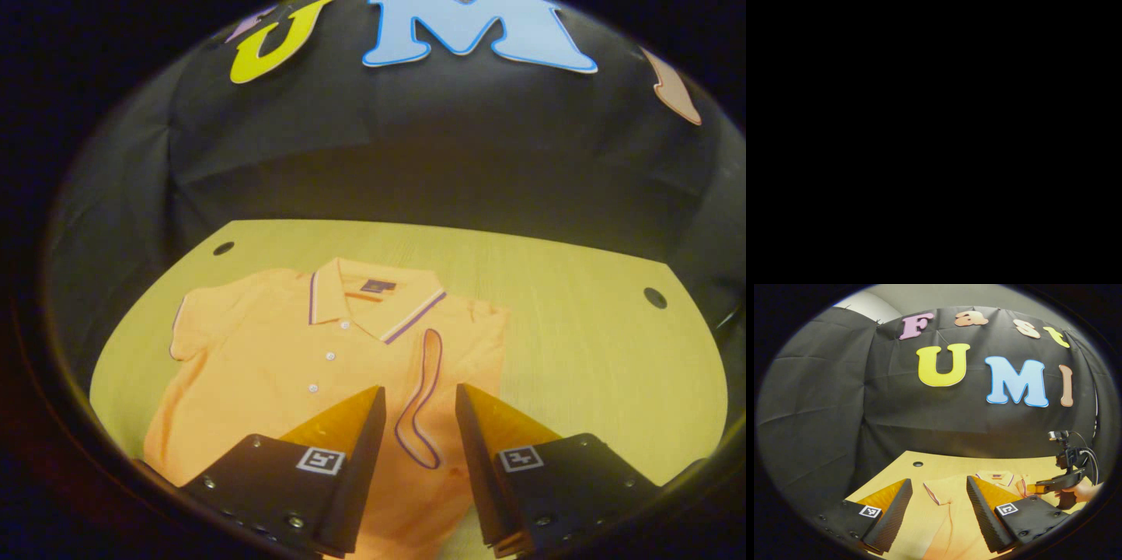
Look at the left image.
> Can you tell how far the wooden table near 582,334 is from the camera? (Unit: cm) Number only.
19.7
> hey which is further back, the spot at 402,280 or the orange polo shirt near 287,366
spot at 402,280
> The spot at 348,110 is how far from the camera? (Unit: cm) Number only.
30.7
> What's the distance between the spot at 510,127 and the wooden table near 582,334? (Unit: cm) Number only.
32.6
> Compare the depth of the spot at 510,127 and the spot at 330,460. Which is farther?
spot at 510,127
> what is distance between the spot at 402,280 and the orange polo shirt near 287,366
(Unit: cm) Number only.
18.2
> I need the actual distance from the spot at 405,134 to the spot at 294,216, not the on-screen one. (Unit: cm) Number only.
32.1
